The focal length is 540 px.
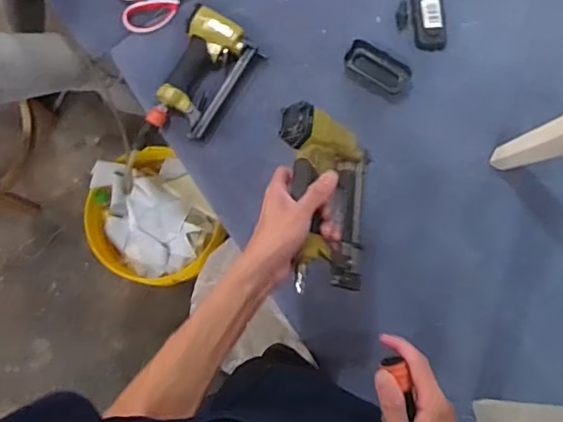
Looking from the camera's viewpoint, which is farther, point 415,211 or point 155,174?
point 155,174

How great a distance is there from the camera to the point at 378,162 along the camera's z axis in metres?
0.852

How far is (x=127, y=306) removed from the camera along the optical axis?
1.704 meters

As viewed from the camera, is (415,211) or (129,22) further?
(129,22)

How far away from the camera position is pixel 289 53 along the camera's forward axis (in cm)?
89.9

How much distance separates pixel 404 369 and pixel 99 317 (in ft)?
4.564

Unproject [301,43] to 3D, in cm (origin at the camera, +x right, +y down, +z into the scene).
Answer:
(3.4, -28.3, 90.4)

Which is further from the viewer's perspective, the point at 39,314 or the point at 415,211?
the point at 39,314

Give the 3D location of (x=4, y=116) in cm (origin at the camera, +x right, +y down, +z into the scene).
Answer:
(-92.1, -31.5, 180.7)

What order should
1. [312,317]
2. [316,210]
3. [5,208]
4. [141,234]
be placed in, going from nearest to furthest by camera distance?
[316,210], [312,317], [141,234], [5,208]

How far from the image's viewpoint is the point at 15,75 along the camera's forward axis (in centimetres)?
112.0

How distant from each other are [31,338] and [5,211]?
40.4 centimetres

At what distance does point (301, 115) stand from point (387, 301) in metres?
0.334

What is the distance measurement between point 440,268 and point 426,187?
0.130m

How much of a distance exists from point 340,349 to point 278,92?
0.422m

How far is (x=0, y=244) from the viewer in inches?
67.08

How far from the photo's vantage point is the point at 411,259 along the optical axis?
0.797 meters

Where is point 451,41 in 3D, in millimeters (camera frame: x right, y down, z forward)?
(291, -289, 906)

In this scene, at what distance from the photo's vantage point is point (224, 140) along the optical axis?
0.893 meters

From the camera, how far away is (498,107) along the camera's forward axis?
87.5 centimetres

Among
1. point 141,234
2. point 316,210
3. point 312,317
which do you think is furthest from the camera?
point 141,234

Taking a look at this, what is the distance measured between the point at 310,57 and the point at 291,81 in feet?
0.182

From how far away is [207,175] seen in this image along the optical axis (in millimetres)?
901
